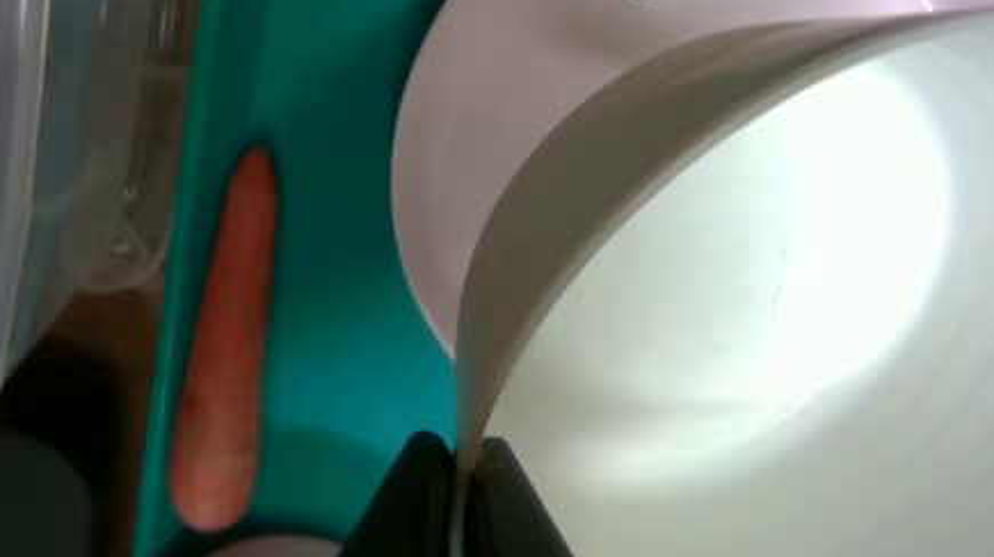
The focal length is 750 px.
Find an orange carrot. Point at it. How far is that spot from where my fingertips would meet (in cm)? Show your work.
Where the fingertips would meet: pixel (451, 468), depth ≈ 9.5 cm
Orange carrot: pixel (215, 434), depth ≈ 23.5 cm
Ahead = object depth - fingertip depth = 23.5 - 9.5 = 14.0 cm
Right of the fingertips ≈ -7.6 cm
Down from the fingertips ≈ 3.9 cm
Straight-line distance = √(ahead² + right² + down²) = √(14.0² + (-7.6)² + 3.9²) = 16.4 cm
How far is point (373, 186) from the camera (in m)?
0.235
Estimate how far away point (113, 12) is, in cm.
21.2
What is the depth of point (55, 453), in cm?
22.3
